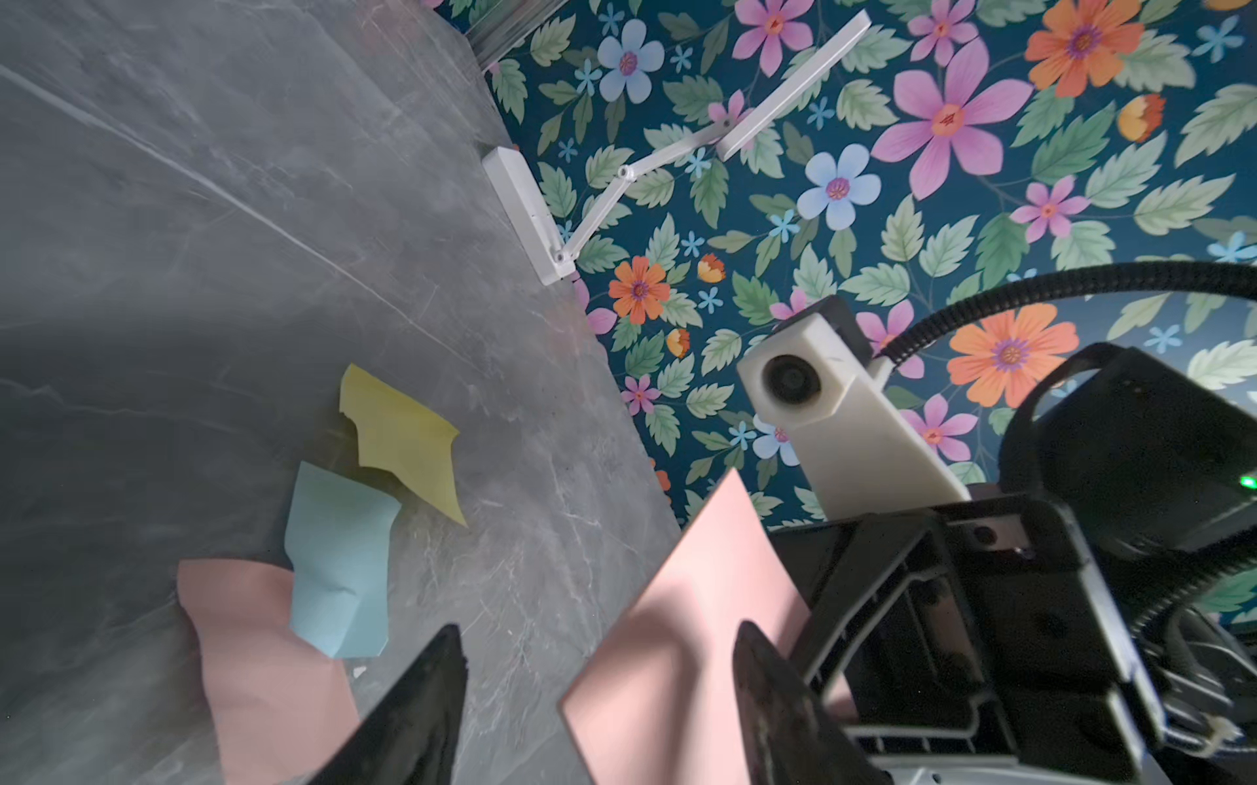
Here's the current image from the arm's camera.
> Which of the loose pages and the pink page is at the front, depth-wise?
Pretty sure it's the pink page.
> Jaw opening for the loose pages, in cm? Roughly is fine.
I'd say 4 cm.
> How far from the loose pages near (340, 563) is the pink page near (686, 612), in cm? Roughly is fine.
Roughly 17 cm in a straight line.
